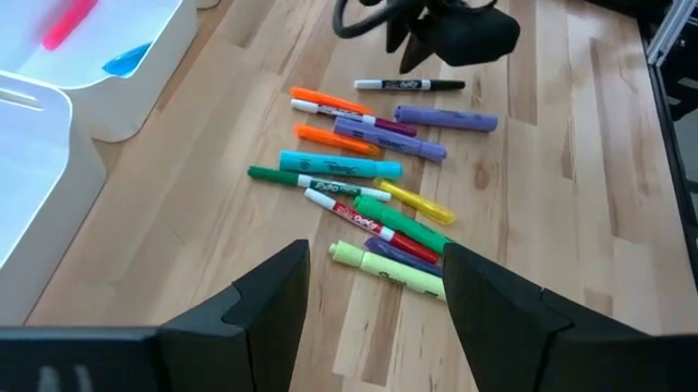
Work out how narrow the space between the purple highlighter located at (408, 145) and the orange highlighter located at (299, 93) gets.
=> 1.9 centimetres
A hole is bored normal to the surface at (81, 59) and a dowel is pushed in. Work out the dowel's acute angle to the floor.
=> 88°
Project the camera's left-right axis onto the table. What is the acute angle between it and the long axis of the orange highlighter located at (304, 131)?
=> 12°
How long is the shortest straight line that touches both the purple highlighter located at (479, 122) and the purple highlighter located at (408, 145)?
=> 2.5 centimetres
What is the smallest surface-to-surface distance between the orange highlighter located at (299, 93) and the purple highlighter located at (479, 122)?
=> 2.5 centimetres
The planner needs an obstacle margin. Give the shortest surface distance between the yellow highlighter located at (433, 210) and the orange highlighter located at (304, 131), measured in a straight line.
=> 2.9 centimetres
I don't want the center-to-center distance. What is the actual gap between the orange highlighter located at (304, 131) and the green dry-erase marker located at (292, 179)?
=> 4.0 centimetres
